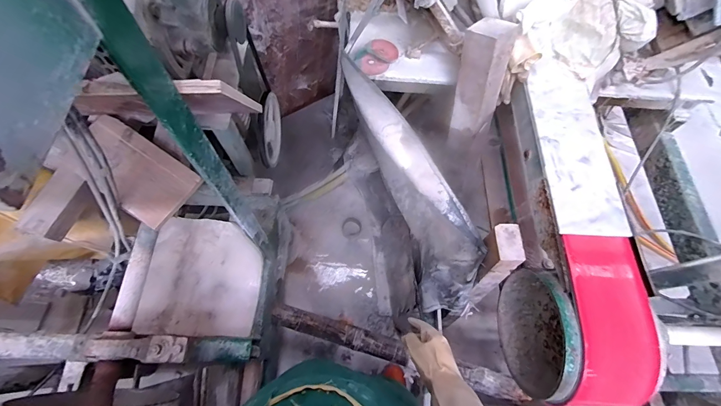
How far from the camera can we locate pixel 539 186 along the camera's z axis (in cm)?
70.1

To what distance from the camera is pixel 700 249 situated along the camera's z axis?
975mm

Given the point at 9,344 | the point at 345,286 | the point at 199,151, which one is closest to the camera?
the point at 199,151

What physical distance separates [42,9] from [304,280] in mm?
1199

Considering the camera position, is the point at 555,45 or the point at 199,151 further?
the point at 555,45

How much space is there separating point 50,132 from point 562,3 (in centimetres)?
99.5

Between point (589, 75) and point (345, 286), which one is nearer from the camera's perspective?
point (589, 75)

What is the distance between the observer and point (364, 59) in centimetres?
87.6

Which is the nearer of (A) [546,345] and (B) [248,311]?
(A) [546,345]

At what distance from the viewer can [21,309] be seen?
1.206 meters

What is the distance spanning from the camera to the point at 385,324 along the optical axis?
1270 millimetres

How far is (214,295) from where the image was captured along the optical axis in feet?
2.916

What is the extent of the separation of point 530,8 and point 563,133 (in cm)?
27.9

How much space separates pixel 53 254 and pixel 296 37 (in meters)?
1.009

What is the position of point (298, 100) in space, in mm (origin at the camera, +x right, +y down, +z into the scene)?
(-299, -494, 1575)

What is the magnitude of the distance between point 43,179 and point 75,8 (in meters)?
0.527

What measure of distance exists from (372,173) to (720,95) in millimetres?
2152

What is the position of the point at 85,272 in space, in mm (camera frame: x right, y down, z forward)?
(-1046, 263, 1241)

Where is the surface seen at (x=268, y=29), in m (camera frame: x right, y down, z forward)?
(-0.314, -0.591, 1.107)

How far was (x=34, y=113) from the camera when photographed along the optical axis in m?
0.217

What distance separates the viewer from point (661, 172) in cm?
109.7

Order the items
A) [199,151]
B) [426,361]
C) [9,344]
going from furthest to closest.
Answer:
[9,344]
[426,361]
[199,151]

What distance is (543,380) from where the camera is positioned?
737 millimetres
